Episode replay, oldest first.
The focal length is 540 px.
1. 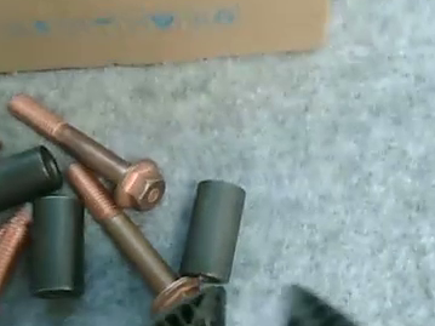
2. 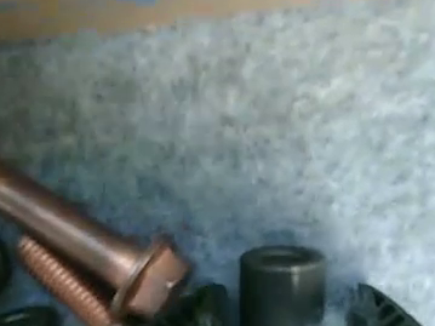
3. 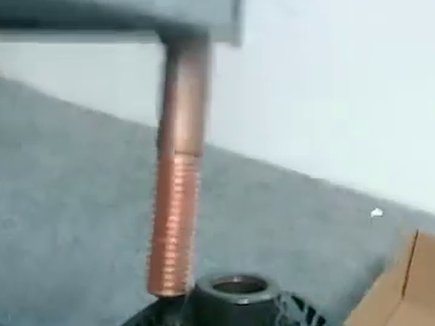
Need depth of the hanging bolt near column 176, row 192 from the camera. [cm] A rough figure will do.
12
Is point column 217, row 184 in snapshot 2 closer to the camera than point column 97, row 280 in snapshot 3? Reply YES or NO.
YES
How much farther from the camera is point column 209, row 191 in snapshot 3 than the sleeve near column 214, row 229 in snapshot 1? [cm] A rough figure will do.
30
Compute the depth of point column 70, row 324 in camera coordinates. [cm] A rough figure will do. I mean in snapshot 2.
13
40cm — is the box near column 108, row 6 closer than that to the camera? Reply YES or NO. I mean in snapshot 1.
YES
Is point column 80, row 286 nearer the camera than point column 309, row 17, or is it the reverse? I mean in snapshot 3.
point column 80, row 286
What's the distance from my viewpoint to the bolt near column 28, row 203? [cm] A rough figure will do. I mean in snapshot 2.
12
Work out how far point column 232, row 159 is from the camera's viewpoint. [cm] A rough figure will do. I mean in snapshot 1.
21
